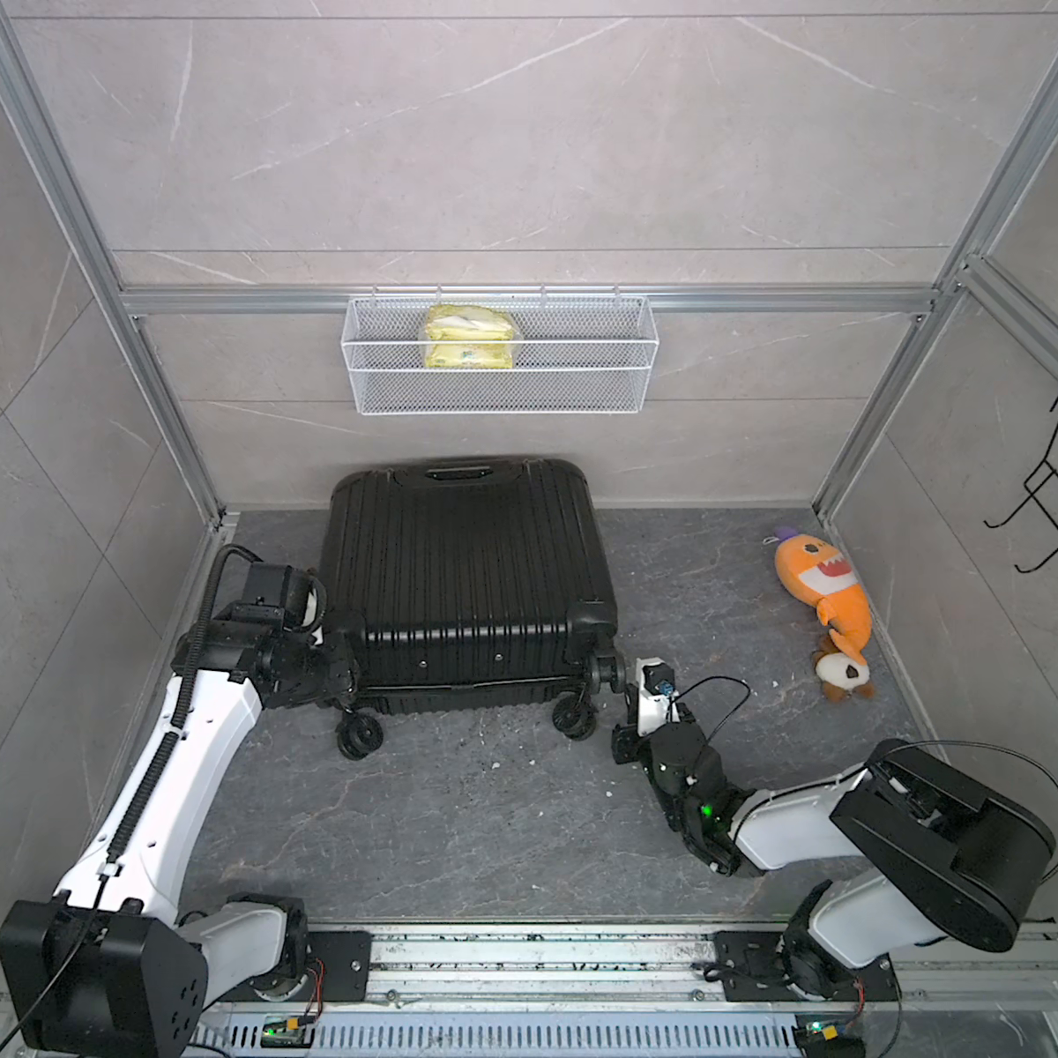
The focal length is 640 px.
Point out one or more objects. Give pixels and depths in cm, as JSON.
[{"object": "yellow packet in basket", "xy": [458, 335], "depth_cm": 89.5}, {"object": "white wire mesh basket", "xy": [438, 353], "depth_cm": 88.2}, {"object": "orange shark plush toy", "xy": [815, 572], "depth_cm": 103.1}]
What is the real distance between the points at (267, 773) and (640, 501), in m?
0.819
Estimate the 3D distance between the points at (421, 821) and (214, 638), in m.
0.456
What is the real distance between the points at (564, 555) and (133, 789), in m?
0.572
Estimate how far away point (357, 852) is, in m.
0.841
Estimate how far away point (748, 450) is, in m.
1.169
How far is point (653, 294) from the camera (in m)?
0.922
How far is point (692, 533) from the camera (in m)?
1.201
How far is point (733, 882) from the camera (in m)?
0.817
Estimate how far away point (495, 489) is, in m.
1.154
